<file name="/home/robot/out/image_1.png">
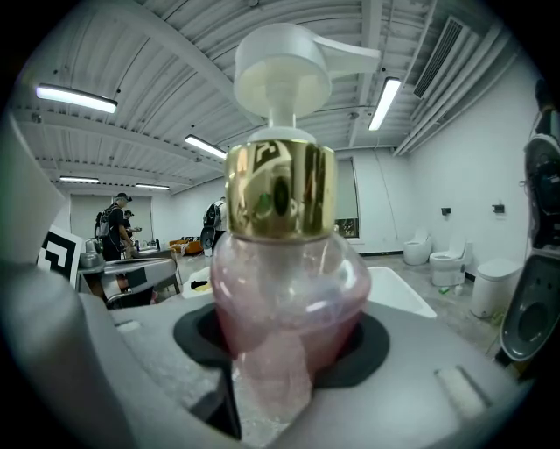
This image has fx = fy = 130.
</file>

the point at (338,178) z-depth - 3.24 m.
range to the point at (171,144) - 2.11 m.
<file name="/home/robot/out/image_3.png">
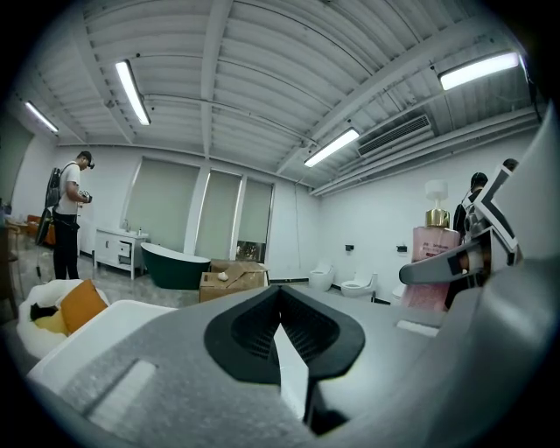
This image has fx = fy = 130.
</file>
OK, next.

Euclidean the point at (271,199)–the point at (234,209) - 1.01 m.
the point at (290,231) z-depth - 3.49 m.
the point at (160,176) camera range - 2.34 m.
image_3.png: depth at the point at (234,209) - 3.06 m.
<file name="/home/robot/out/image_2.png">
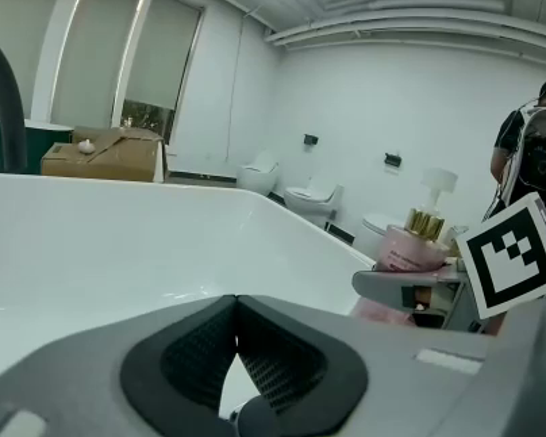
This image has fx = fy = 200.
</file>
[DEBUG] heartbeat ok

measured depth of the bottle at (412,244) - 0.20 m.
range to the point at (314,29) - 2.16 m.
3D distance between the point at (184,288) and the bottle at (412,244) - 0.82 m.
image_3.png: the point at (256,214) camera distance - 3.28 m.
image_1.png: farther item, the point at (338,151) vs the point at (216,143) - The point at (338,151).
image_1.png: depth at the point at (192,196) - 4.86 m.
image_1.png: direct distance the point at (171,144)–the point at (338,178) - 4.09 m.
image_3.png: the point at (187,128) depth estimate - 1.93 m.
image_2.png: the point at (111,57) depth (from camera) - 1.55 m.
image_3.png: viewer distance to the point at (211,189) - 2.89 m.
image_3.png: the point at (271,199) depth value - 3.48 m.
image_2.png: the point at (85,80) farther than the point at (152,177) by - 0.26 m.
